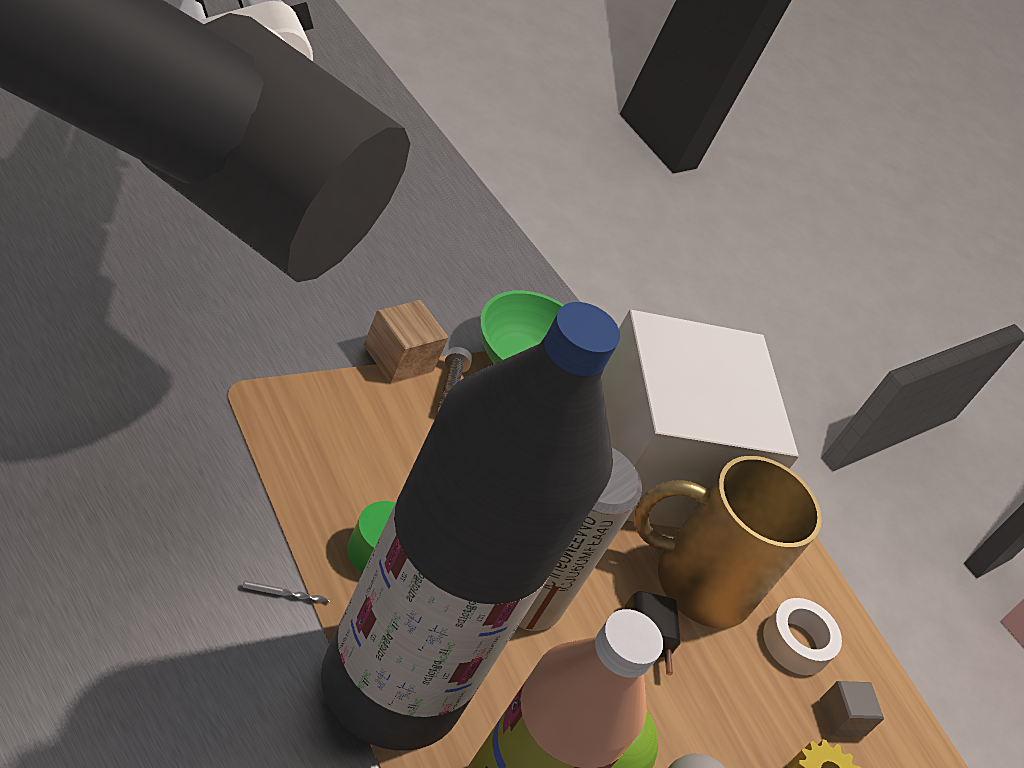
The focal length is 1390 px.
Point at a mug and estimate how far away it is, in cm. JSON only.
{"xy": [722, 548], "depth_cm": 88.9}
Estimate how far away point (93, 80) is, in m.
0.707
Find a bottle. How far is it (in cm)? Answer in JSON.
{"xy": [474, 535], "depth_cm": 65.4}
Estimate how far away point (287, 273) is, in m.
0.788
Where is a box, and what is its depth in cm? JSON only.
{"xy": [691, 404], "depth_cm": 93.4}
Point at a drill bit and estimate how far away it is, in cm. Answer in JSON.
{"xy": [283, 591], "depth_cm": 83.7}
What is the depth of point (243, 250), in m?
1.025
